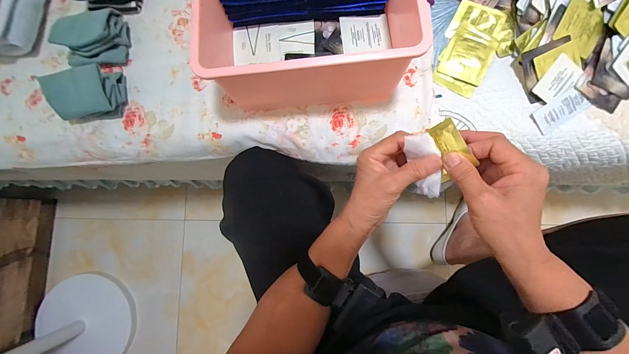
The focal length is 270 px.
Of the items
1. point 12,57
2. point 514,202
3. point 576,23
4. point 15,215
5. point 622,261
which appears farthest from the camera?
point 15,215

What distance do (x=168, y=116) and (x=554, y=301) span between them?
476 millimetres

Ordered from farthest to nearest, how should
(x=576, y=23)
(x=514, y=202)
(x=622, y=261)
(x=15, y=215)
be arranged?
(x=15, y=215), (x=622, y=261), (x=576, y=23), (x=514, y=202)

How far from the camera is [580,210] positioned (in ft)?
2.541

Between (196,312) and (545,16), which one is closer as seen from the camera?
(545,16)

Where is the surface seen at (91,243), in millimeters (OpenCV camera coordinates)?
(-687, 205, 826)

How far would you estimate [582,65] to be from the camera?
0.358m

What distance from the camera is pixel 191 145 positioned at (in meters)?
0.379

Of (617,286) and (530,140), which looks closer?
(530,140)

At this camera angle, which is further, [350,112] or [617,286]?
[617,286]

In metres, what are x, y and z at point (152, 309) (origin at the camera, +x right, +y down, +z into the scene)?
(-0.482, 0.395, 0.800)

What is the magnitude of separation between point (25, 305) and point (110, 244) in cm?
28.5

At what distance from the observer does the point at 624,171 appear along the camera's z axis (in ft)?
1.396

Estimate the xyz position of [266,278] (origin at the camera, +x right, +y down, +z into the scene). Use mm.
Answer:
(-70, 148, 392)

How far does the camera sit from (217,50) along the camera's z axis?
1.043 ft

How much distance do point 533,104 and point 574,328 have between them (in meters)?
0.276

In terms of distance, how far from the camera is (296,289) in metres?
0.311

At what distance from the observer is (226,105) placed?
37.6 centimetres

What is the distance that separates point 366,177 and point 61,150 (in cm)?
43.9

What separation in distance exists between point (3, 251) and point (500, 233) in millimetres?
1072

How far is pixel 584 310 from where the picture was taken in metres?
0.225

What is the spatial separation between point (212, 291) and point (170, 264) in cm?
18.0

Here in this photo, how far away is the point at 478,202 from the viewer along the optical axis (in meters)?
0.245
